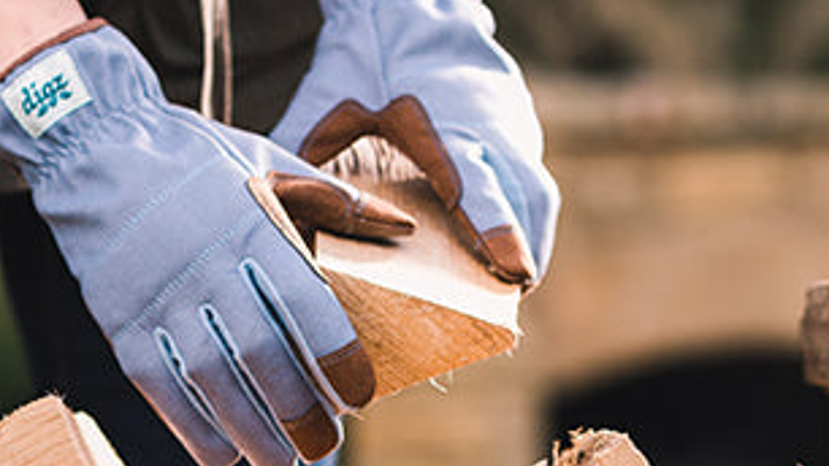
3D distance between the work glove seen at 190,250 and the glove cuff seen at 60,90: 0.10 m
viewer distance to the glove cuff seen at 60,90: 1.33 m
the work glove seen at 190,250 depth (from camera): 1.30 m
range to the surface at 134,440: 1.58 m
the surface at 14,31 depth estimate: 1.34 m
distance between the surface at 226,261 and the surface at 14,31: 0.16 m
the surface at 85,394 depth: 1.57 m
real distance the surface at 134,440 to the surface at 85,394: 0.04 m
